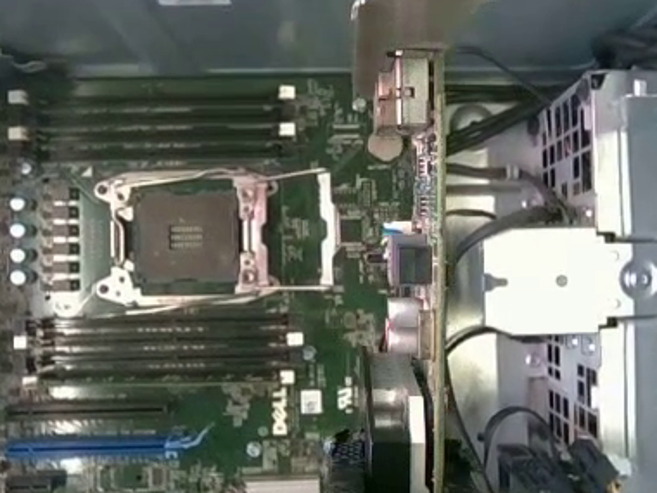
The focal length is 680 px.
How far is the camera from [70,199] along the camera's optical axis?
39.3 cm

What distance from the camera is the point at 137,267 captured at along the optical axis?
39.0 centimetres

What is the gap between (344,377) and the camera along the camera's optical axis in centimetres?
38.7

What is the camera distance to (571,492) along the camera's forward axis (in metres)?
0.291

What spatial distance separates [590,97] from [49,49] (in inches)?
10.54

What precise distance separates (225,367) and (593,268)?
20.5 centimetres

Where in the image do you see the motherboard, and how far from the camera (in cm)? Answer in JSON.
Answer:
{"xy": [166, 352], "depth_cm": 38.8}

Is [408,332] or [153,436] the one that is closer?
[408,332]

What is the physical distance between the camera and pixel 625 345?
12.00 inches

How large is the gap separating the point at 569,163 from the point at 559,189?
22 millimetres

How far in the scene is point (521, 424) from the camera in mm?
390

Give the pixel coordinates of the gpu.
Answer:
(417,198)

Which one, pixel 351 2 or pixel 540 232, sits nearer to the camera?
pixel 351 2

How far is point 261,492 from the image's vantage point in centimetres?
37.9

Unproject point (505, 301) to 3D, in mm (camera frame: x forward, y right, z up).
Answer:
(305, 81, -25)

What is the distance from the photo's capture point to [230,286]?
1.274 ft

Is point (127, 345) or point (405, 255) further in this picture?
point (127, 345)

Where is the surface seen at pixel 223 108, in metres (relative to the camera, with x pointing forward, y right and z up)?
(0.392, -0.059, 0.078)

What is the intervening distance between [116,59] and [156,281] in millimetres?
120
